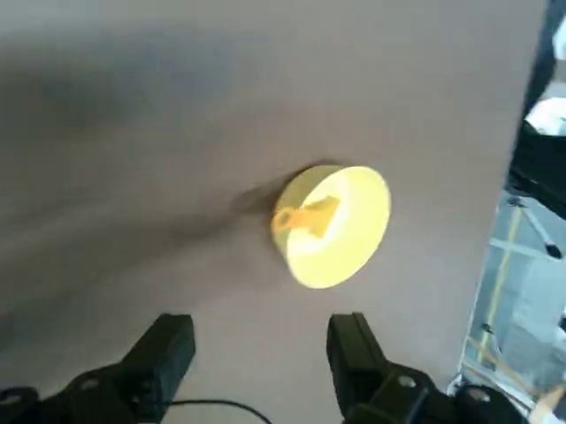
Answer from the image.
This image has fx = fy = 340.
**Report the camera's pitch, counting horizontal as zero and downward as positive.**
49°.

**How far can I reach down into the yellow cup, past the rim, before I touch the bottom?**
3 centimeters.

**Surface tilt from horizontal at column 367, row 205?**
71°.

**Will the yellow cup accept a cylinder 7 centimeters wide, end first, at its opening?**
Yes.

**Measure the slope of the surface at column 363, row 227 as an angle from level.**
69°.

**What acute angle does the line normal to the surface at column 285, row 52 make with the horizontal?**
90°.

